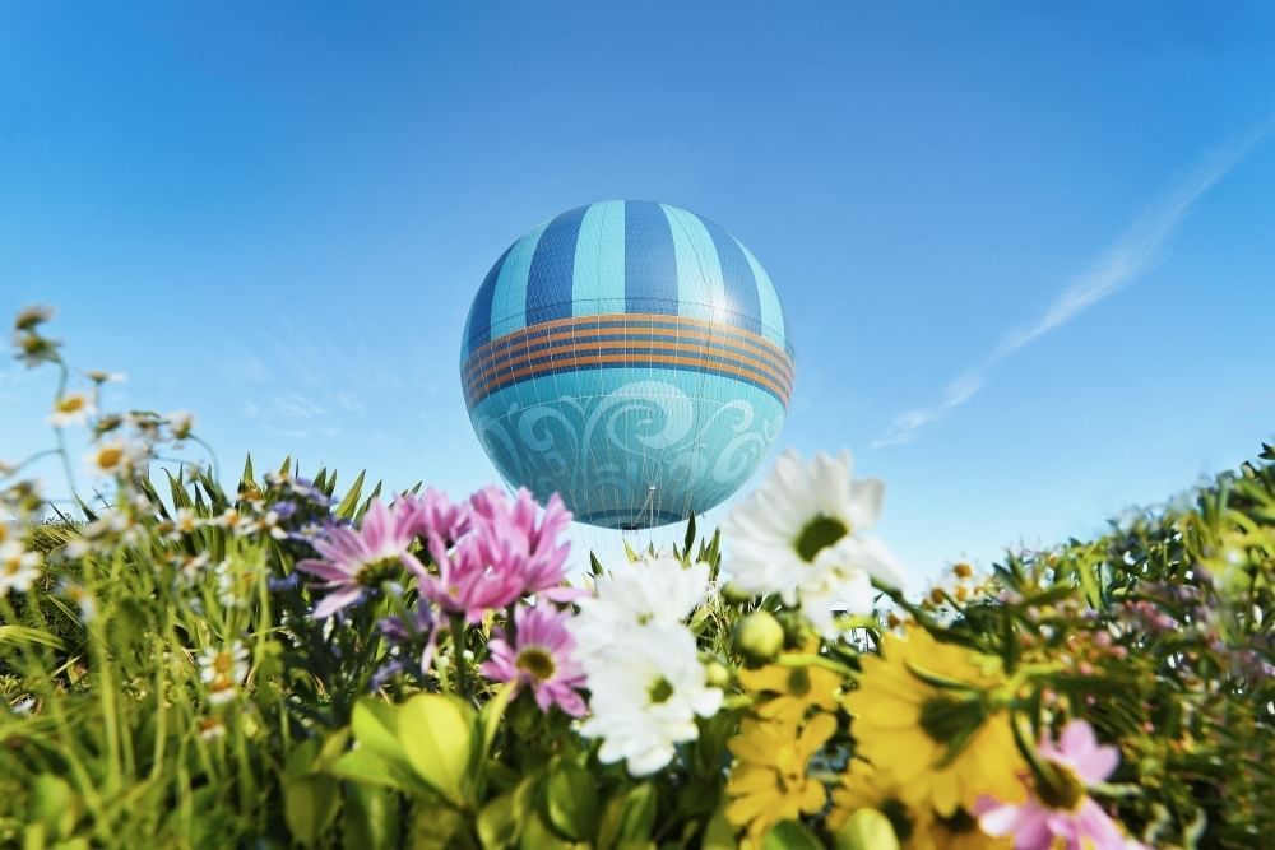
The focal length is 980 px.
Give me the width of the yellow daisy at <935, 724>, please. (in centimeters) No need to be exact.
7 centimeters
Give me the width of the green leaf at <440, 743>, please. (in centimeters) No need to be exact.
3 centimeters
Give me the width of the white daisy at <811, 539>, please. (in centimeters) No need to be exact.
6 centimeters
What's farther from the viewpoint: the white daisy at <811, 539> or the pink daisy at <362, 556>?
the pink daisy
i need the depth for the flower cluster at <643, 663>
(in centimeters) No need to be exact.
36 centimeters
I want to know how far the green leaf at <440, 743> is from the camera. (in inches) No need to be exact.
15 inches
